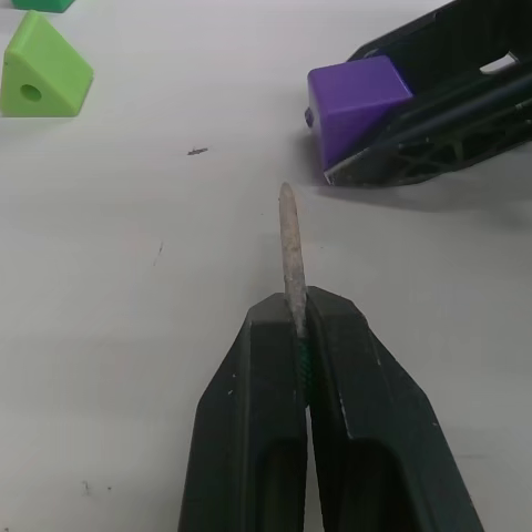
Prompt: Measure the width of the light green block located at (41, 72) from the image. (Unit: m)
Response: approximately 0.04 metres

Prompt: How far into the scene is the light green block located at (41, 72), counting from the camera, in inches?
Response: approximately 6 inches

